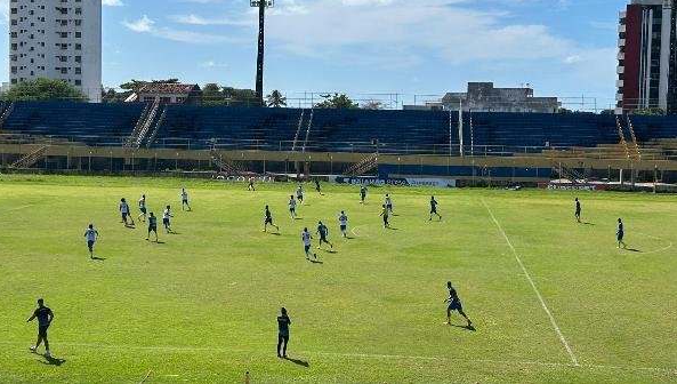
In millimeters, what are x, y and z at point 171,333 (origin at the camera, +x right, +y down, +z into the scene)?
(-4578, 3872, 20286)

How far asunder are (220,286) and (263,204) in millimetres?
26610

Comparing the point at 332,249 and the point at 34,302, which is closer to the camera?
the point at 34,302

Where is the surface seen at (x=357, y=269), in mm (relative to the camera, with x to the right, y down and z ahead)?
(788, 3130, 30018)

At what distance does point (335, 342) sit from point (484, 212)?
32.5 meters

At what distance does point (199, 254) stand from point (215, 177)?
4212 cm

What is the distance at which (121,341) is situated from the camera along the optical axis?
763 inches

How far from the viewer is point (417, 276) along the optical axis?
28742 mm

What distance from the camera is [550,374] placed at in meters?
17.6

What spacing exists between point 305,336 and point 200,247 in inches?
593

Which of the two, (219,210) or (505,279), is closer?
(505,279)

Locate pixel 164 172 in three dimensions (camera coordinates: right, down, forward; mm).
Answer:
(-17743, -2042, 75521)

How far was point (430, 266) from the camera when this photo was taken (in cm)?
3059

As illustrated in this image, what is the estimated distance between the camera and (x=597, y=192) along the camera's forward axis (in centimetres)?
6643

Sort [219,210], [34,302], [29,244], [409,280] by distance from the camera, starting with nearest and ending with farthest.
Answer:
[34,302]
[409,280]
[29,244]
[219,210]

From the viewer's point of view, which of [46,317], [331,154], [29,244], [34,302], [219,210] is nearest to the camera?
[46,317]

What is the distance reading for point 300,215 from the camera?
46307 mm

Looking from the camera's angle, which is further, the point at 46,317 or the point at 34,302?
the point at 34,302

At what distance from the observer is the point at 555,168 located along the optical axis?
250 ft

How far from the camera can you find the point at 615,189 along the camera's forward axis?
68.5m

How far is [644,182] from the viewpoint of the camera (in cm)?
7670

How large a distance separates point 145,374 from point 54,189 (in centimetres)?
4731

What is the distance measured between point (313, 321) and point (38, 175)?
5838cm
